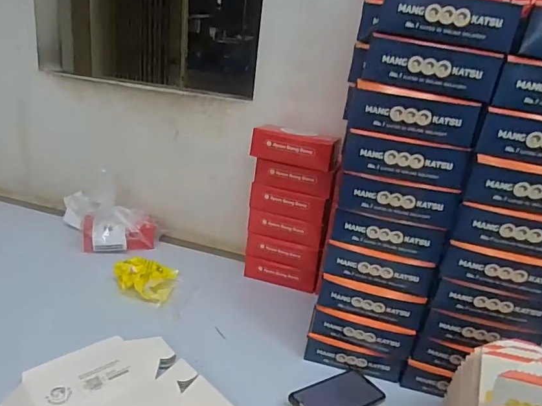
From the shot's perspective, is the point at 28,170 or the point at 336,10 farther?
the point at 28,170

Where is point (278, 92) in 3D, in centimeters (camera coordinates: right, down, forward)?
(1.7, -26.4, 108.3)

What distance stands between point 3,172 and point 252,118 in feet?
3.06

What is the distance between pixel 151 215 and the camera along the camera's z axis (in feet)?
4.07

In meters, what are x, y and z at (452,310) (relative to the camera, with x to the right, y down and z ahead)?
(0.292, 0.174, 0.734)

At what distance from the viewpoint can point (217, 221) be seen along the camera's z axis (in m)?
1.23

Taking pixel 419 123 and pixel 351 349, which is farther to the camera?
pixel 351 349

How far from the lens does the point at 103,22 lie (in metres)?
2.63

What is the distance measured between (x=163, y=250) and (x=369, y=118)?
0.76 metres

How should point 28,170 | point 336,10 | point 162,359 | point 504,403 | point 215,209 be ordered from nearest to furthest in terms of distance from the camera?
point 504,403, point 162,359, point 336,10, point 215,209, point 28,170

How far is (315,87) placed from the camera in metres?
1.07

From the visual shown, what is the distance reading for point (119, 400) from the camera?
69.6 centimetres

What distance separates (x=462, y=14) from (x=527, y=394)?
0.48 metres

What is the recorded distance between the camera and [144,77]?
2753 mm

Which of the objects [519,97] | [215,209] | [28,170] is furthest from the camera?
[28,170]

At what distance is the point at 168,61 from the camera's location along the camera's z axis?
2668 millimetres

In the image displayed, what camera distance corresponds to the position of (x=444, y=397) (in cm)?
77.1

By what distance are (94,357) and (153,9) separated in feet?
7.86

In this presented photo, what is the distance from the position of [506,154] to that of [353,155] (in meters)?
0.21

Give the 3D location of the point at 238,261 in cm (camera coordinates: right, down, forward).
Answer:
(-8.9, 16.0, 121.1)

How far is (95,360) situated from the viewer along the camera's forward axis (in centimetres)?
74.7

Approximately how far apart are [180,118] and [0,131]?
0.68 metres

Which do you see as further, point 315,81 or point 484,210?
point 315,81
